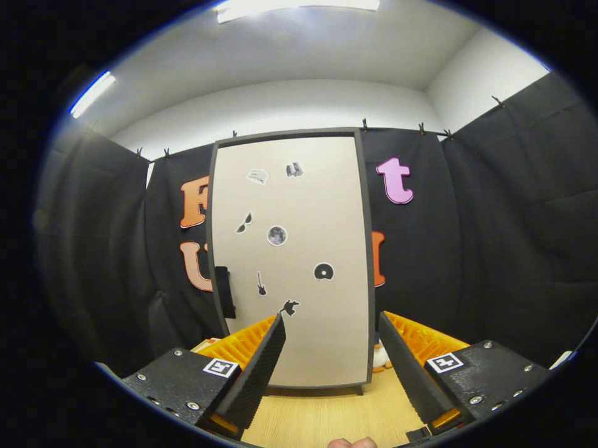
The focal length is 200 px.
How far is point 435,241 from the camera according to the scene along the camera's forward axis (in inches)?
34.15

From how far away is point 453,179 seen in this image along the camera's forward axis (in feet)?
2.888

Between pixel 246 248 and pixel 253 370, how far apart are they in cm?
33.0

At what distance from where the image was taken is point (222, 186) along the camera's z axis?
414 millimetres

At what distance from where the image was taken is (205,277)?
35.89 inches

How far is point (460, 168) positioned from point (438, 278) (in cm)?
70.8

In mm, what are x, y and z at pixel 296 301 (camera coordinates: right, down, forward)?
(-8, 172, 372)

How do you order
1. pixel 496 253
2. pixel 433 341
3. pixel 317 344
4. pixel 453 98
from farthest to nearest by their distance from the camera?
pixel 453 98 > pixel 496 253 > pixel 317 344 > pixel 433 341

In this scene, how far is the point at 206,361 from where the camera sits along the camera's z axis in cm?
6.7

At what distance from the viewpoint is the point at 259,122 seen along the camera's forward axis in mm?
1139

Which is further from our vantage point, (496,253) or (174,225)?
(174,225)

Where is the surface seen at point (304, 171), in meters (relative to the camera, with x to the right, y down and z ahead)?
(0.008, -0.121, 0.399)

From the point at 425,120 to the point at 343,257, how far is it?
1.372m

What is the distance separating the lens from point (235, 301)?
1.261 feet

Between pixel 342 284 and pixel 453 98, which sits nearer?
pixel 342 284

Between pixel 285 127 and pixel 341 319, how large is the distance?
46.60 inches

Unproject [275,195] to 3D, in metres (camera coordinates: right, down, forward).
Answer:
(-0.047, -0.065, 0.399)

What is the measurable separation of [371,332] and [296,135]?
0.512 m

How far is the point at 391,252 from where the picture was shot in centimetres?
90.9

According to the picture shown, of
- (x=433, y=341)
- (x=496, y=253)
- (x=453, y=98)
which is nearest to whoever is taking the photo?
(x=433, y=341)

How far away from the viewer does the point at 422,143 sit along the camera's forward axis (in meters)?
0.945

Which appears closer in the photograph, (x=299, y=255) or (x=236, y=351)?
(x=236, y=351)

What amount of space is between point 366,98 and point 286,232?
1.367 meters
